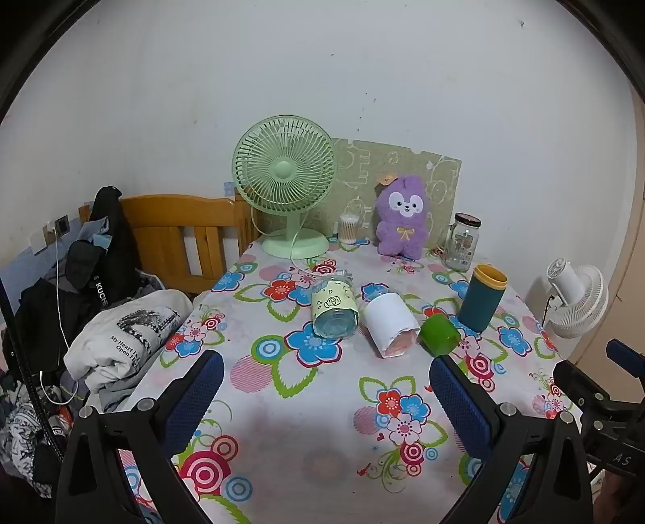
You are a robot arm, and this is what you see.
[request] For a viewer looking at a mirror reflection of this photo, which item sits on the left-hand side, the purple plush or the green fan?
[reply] the purple plush
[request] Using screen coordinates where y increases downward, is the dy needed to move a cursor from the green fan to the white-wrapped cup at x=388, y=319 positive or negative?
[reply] positive
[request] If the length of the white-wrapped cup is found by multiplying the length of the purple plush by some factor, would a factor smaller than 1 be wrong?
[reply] no
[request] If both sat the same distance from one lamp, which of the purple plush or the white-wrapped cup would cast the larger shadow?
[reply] the purple plush
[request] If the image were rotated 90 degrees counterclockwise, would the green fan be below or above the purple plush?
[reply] below
